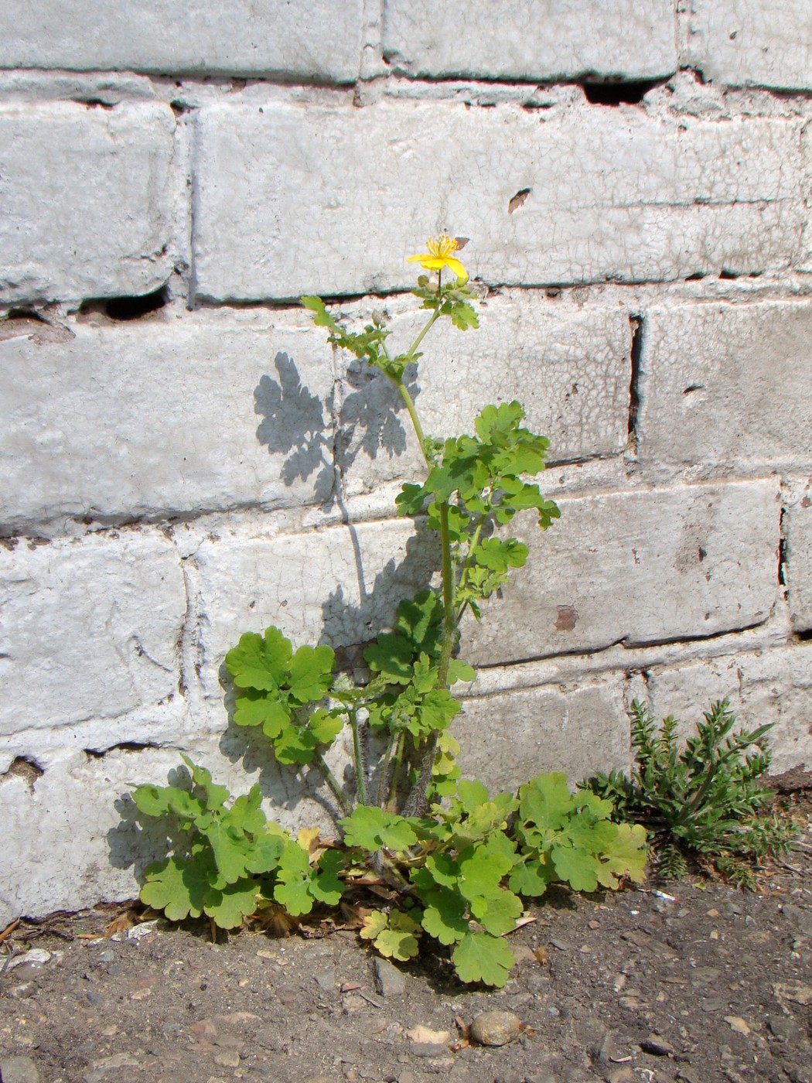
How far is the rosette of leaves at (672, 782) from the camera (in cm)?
87.2
